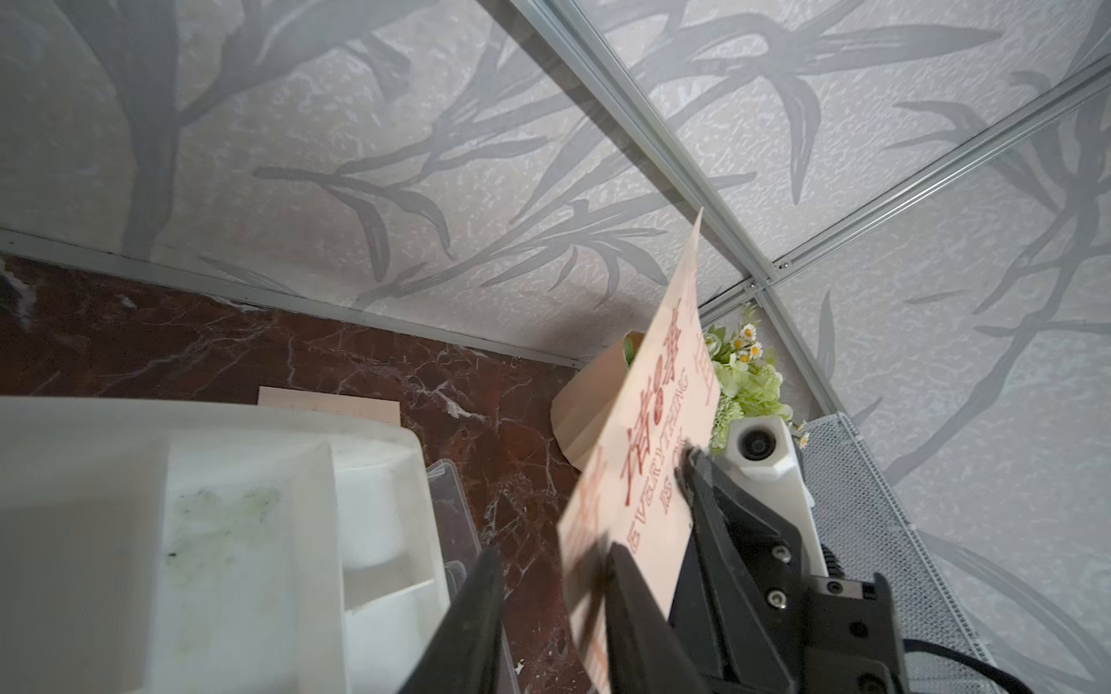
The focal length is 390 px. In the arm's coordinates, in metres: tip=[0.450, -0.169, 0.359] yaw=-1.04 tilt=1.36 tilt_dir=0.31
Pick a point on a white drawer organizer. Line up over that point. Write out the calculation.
White drawer organizer: pixel (221, 543)
Going straight down, the gripper lands at: (553, 565)
Gap right in the image ≈ -0.051 m
Gap up in the image ≈ 0.026 m
Image right, in the arm's axes = (cos(yaw), sin(yaw)) = (cos(-1.04), sin(-1.04)) = (0.506, -0.862)
Image up, in the arm's axes = (-sin(yaw), cos(yaw)) = (0.862, 0.506)
Move = gap right * image right + gap up * image up = -0.051 * (0.506, -0.862) + 0.026 * (0.862, 0.506) = (-0.003, 0.057) m
New position = tip + move = (0.450, -0.169) + (-0.003, 0.057) = (0.447, -0.112) m
Distance to move = sqrt((-0.003)^2 + 0.057^2) = 0.057 m
Lined up before the move (within 0.02 m)? 0.057 >= 0.02, so no
